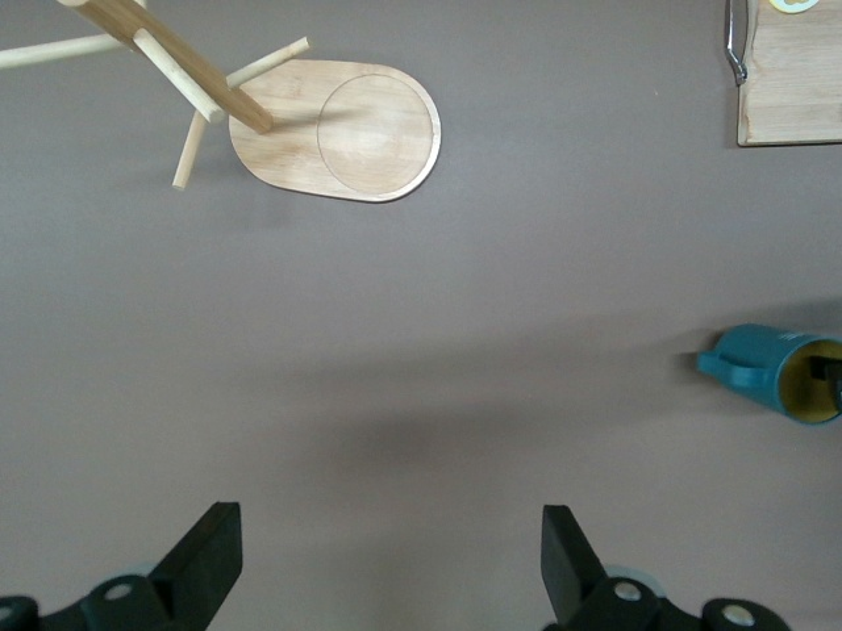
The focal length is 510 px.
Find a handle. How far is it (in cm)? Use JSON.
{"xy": [738, 375], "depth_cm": 47.7}
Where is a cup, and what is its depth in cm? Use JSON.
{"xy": [770, 364], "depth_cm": 45.2}
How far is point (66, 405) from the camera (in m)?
0.58
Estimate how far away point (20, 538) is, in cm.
60.2
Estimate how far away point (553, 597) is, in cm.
13.4
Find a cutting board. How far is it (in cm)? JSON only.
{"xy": [791, 92], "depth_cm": 50.2}
